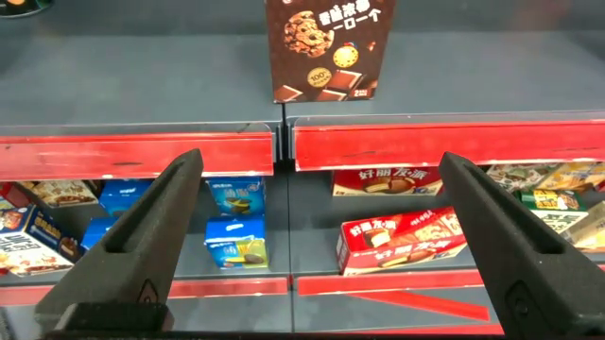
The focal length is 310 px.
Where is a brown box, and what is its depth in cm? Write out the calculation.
Pixel: (328, 33)
Opposite edges: (270, 51), (384, 51)
Size in the image = 384 - 270 = 114 px
Actual size: about 9.5 cm
Distance from the camera = focal length * actual size / size in the image = 310 * 9.5 / 114 = 25.8 cm
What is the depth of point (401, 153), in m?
0.29
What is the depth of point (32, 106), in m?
0.27
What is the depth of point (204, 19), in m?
0.37
